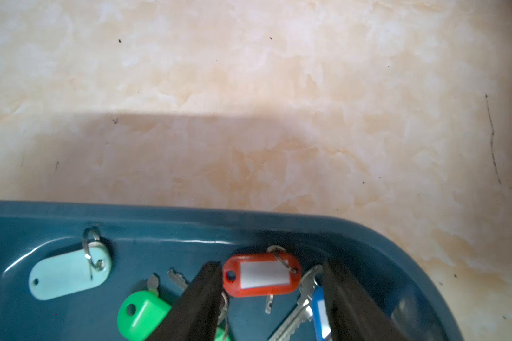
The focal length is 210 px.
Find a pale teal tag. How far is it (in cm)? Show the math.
Position in the image: (69, 274)
Opposite edges: (29, 287), (110, 258)
Size in the image = √((110 - 29)² + (287 - 258)²) = 86 px
Real size ≈ 4.9 cm
Distance = focal length · real size / size in the image = 210 · 4.9 / 86 = 12.0 cm
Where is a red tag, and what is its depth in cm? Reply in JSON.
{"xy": [261, 275], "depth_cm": 12.5}
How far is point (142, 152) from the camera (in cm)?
15.5
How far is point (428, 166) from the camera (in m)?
0.15
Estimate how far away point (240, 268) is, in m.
0.13
